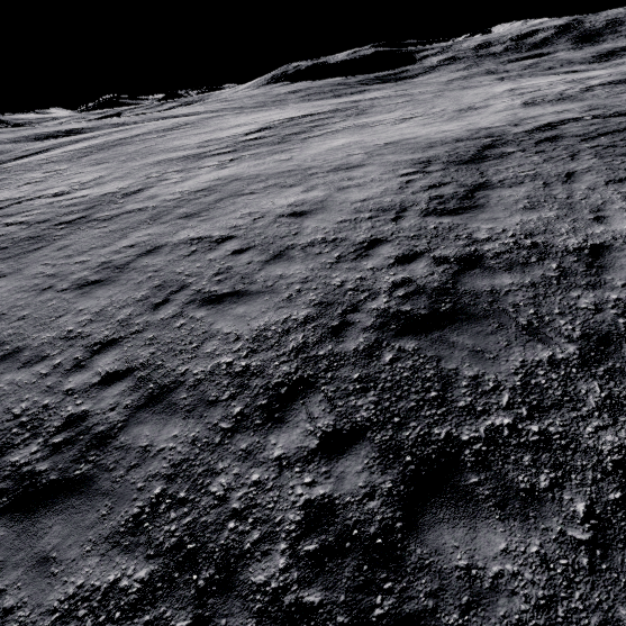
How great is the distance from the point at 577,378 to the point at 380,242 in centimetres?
460

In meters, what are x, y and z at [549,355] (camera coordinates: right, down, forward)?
(3.25, 0.58, 4.89)

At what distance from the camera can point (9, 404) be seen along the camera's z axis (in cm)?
623

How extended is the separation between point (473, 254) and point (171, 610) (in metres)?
6.90

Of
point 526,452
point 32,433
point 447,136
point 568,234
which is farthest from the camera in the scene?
point 447,136

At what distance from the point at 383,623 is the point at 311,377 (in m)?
2.89

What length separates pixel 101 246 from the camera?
36.9ft

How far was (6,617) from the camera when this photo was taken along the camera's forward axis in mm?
3777

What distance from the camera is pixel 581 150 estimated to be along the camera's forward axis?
1058 cm

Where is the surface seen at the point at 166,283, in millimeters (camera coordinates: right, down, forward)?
(-3386, -690, 8422)

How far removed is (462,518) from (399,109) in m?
27.7

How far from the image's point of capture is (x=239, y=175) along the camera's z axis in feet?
49.8

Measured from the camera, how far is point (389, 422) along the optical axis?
4616 millimetres

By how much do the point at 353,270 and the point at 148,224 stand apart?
8.22 meters

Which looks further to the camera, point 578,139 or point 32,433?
point 578,139

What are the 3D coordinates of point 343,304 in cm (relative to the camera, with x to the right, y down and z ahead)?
(56, -17, 654)

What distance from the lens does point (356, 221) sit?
9108 millimetres

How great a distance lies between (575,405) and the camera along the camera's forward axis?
4.30 meters

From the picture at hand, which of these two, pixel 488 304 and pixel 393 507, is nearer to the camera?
pixel 393 507

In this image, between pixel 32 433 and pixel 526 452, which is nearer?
pixel 526 452

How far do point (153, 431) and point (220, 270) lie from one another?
4.20 metres

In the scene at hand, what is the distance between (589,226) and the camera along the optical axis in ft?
22.8

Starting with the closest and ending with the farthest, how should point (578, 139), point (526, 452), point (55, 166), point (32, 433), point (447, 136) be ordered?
1. point (526, 452)
2. point (32, 433)
3. point (578, 139)
4. point (447, 136)
5. point (55, 166)
